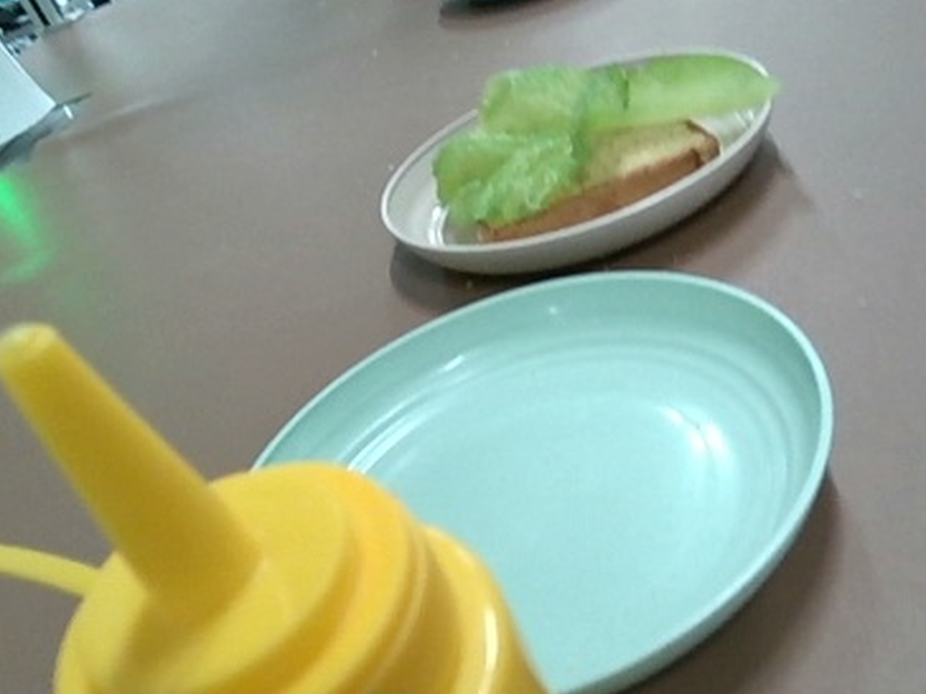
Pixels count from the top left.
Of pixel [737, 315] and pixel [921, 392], pixel [921, 392] is lower.
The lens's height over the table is 20.6 cm.
